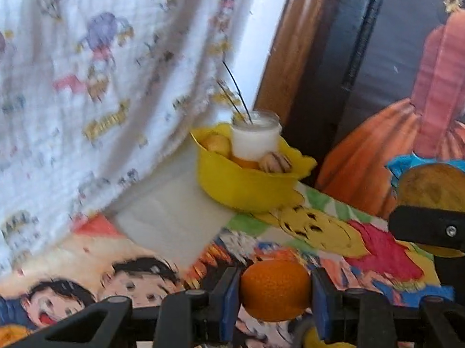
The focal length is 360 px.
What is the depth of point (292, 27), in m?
0.64
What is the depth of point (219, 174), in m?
0.55
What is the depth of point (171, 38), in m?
0.42
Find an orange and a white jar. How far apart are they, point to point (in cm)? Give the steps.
Orange: pixel (273, 287), depth ≈ 13.5 cm
White jar: pixel (254, 138), depth ≈ 54.7 cm
Offset in the image plane ≈ 12.2 cm
Depth offset = 54.7 - 13.5 = 41.2 cm
Total distance = sqrt(offset in the image plane^2 + depth offset^2) = sqrt(12.2^2 + 41.2^2) = 43.0 cm
